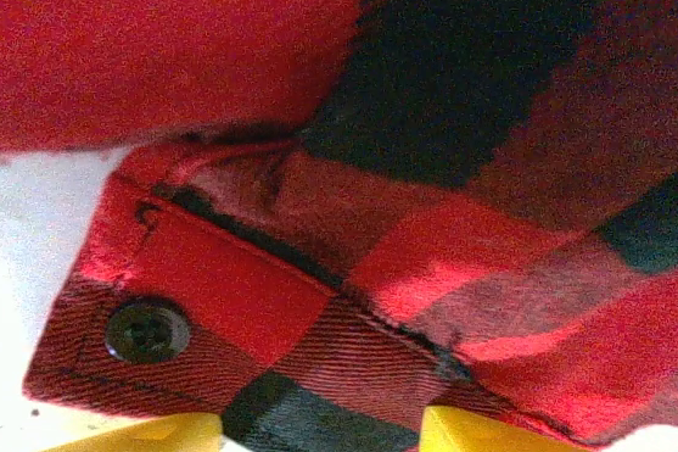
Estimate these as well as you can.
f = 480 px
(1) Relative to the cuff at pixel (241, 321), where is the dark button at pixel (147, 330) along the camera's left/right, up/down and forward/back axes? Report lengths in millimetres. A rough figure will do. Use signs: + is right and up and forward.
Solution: -14, -1, -3
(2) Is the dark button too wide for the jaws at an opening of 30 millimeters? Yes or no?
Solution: No
